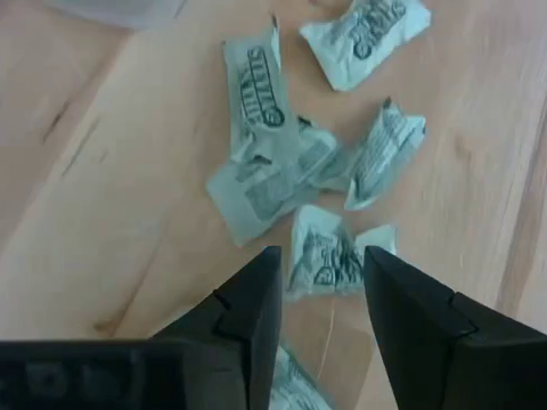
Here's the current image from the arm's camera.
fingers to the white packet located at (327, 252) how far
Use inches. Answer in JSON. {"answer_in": 0.7}
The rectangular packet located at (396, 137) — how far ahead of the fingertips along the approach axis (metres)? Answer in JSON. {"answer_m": 0.049}
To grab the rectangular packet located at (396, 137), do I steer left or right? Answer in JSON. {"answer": "right"}
